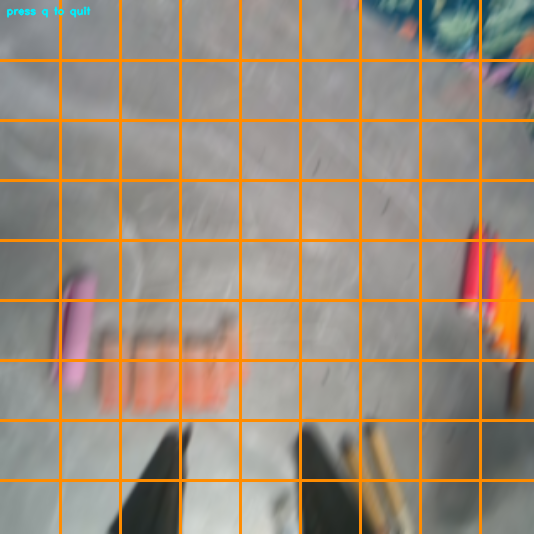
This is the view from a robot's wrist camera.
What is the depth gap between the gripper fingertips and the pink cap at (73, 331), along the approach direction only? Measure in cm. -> Roughly 9.4 centimetres
